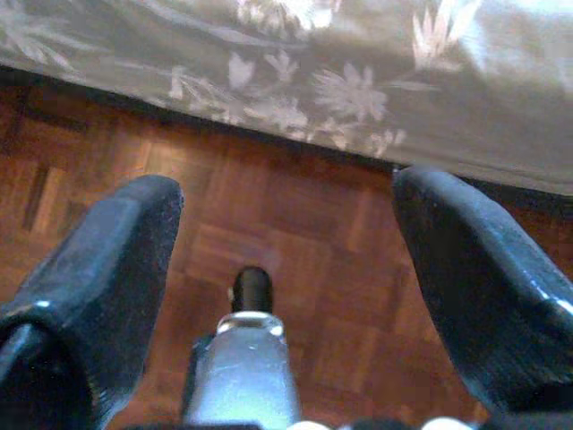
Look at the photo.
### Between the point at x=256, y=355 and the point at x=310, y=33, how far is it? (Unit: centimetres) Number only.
25.4

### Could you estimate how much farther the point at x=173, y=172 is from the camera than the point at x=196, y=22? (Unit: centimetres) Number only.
37.3

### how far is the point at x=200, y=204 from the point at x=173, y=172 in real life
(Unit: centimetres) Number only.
7.7

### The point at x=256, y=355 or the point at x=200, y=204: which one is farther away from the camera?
point at x=200, y=204

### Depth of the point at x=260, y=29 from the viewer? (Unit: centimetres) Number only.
29.2

